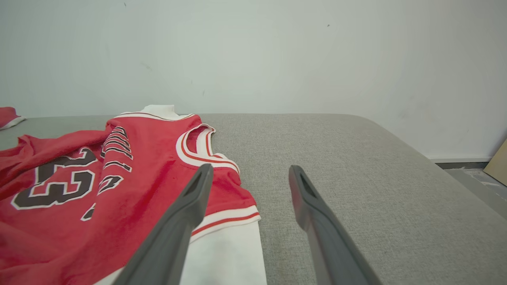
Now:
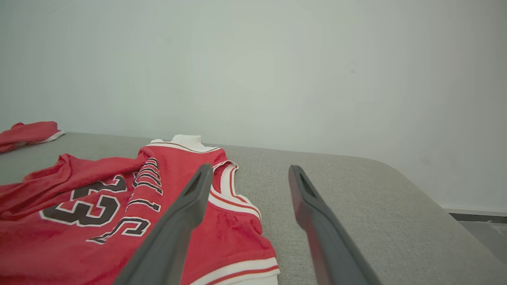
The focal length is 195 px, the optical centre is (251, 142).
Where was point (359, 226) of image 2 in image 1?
[337, 171]
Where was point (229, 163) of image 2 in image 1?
[205, 127]
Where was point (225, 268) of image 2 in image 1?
[204, 219]
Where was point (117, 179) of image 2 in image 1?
[84, 151]
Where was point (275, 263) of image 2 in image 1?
[256, 210]
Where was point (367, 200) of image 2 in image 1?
[345, 148]
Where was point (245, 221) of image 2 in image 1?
[222, 174]
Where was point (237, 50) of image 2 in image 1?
[203, 10]
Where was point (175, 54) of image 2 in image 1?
[135, 20]
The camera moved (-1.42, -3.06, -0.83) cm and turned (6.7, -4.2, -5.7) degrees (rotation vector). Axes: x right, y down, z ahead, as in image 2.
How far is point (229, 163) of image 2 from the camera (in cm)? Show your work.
Match in image 1: (205, 127)
Lens distortion: small
With the camera's turn undone = (205, 127) rotated by (-6.7, 4.2, 5.7) degrees = (221, 146)
Disparity in y = 146 - 163 = -17 px
Pixels from centre = 146 - 142 = 4 px
Depth = (focal length × move down - pixels from centre × move ahead) / disparity = (195 × (-3.06) - 4 × (-0.83)) / (-17) = (-596.7 - (-3.32)) / (-17) = -593.38 / (-17) = 34.9 cm
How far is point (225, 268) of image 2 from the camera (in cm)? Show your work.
Match in image 1: (204, 219)
Lens distortion: small
With the camera's turn undone = (204, 219) rotated by (-6.7, 4.2, 5.7) degrees = (208, 240)
Disparity in y = 240 - 268 = -28 px
Pixels from centre = 240 - 142 = 98 px
Depth = (focal length × move down - pixels from centre × move ahead) / disparity = (195 × (-3.06) - 98 × (-0.83)) / (-28) = (-596.7 - (-81.34)) / (-28) = -515.36 / (-28) = 18.4 cm
